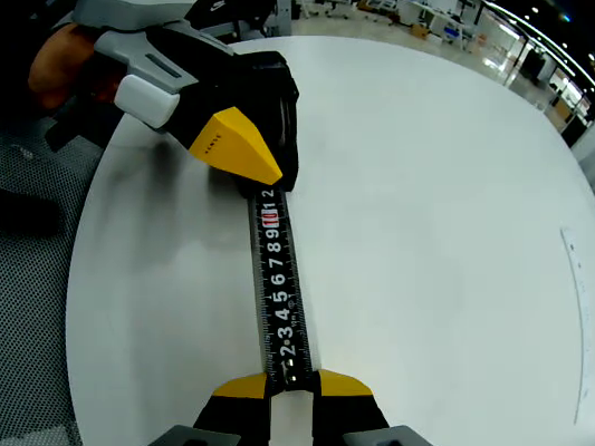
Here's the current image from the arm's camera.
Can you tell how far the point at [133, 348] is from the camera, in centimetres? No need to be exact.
12 cm
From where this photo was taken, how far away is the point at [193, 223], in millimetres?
159 mm
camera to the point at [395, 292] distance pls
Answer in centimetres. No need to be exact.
14 cm
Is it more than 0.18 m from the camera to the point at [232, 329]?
no
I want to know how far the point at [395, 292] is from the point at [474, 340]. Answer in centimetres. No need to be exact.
8 cm
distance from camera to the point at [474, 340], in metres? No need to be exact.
0.12 m
